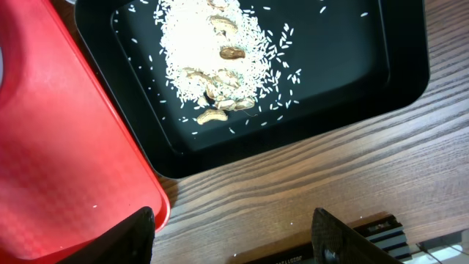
How much lateral travel brings the tool tip in line with the red tray at pixel (x=78, y=180) in mm?
Left 195 millimeters
Which ways, and how much each, should the gripper shift so its fingertips land on the black tray at pixel (x=359, y=55) in mm?
Right 124 millimeters, up 43 millimeters and forward 171 millimeters
How far in the gripper's pointing direction does the red tray at pixel (x=78, y=180) lie beyond the fingertips in mm?
172 millimeters
